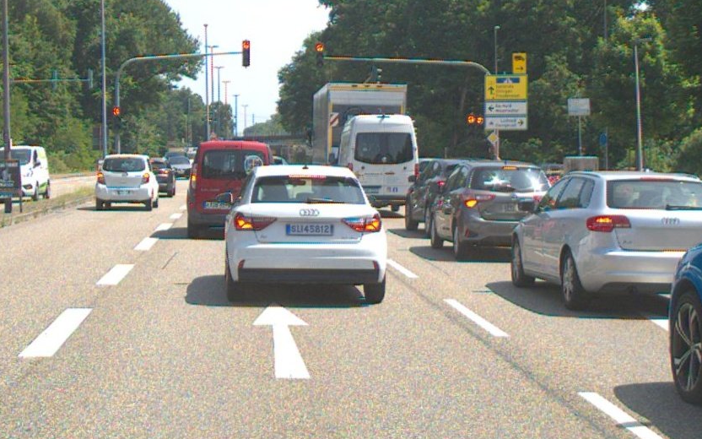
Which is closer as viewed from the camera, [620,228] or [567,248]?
[620,228]

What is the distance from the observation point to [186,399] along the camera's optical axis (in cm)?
864

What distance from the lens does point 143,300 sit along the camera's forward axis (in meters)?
14.3

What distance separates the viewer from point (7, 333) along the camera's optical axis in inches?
456

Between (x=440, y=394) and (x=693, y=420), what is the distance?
5.11 feet

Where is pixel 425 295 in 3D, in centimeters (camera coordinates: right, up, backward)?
(83, -80, -1537)

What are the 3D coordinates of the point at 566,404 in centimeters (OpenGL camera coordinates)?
(135, -110, -873)

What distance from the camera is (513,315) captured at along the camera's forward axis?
13.5 m

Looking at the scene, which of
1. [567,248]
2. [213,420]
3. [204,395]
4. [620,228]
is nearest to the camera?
[213,420]

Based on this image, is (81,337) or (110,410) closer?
(110,410)

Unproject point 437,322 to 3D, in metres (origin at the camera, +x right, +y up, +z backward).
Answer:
(0.79, -0.91, -12.78)

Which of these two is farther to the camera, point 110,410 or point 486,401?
point 486,401

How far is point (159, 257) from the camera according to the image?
2045cm

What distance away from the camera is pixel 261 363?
1005cm

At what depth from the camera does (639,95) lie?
2525 inches

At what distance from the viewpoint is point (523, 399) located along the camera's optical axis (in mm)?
8868

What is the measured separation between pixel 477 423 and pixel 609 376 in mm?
2061

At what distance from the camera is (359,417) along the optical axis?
8.09 meters

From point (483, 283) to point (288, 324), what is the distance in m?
5.18

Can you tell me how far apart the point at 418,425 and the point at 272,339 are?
3473 mm

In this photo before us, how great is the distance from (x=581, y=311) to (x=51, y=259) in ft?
27.9

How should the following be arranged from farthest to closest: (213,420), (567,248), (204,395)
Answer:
(567,248)
(204,395)
(213,420)

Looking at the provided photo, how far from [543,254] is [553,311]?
1.88 meters
